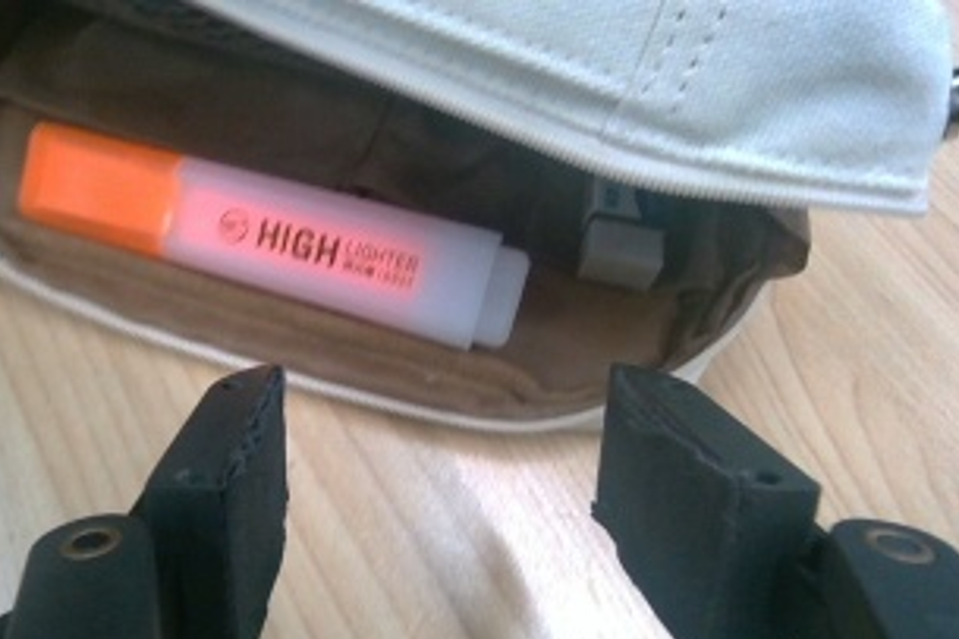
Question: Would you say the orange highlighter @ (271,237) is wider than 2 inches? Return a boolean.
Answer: false

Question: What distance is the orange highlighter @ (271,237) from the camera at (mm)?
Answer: ~150 millimetres

